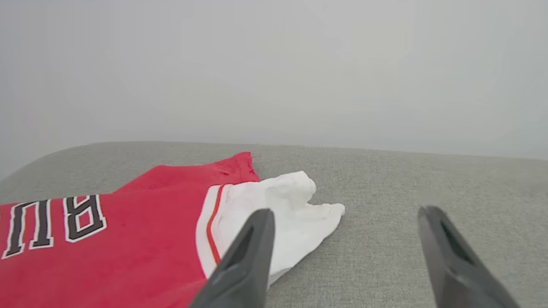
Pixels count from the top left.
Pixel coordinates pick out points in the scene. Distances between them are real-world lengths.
**Question:** How distant is the spot at pixel column 315, row 290 from the spot at pixel column 84, row 99?
**Answer:** Roughly 54.7 centimeters in a straight line.

**Question:** Please report how much more distance separates the camera from the spot at pixel column 363, row 166 than from the spot at pixel column 409, row 270.
**Answer:** Something like 14.9 centimeters.

**Question:** Of the spot at pixel column 315, row 290 and the spot at pixel column 271, row 59, which sits deeper in the scene?
**Answer:** I'd go with the spot at pixel column 271, row 59.

